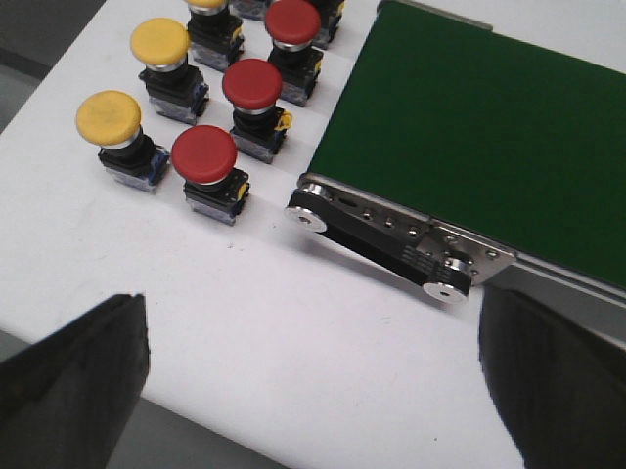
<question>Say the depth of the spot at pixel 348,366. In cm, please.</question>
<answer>30.8 cm</answer>
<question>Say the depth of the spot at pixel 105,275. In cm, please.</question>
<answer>32.6 cm</answer>
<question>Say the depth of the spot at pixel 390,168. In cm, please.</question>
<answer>28.5 cm</answer>
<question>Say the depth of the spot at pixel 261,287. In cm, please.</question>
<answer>32.6 cm</answer>
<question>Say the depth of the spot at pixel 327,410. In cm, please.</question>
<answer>29.7 cm</answer>
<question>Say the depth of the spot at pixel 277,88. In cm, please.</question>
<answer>30.2 cm</answer>
